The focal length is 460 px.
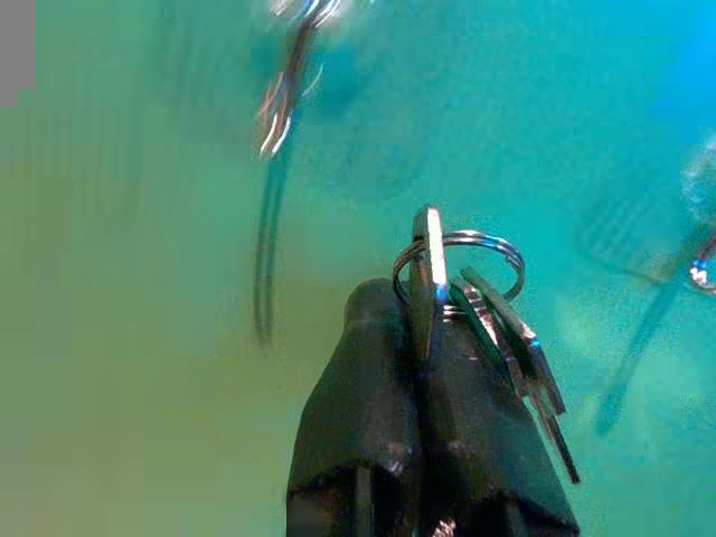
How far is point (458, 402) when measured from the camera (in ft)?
0.209

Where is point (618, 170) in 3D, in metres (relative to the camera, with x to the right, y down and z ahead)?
(0.066, -0.025, 0.117)

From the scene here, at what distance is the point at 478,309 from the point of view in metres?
0.084

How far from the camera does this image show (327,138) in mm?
120

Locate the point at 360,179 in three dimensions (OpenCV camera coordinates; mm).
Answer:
(-1, -24, 123)

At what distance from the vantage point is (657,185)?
116mm

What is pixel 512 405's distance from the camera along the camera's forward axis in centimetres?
6.7

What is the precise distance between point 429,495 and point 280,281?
0.287 feet

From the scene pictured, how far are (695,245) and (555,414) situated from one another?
0.076m

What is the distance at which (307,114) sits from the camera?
118mm

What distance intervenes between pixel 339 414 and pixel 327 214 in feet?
0.244

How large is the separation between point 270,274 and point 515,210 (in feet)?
0.239

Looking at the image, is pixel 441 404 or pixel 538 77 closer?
pixel 441 404

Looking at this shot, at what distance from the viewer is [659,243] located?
0.122 meters

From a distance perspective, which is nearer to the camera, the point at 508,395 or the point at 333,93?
the point at 508,395

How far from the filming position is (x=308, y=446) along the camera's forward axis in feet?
0.209

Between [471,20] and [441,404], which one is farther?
[471,20]

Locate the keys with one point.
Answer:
(496,336)
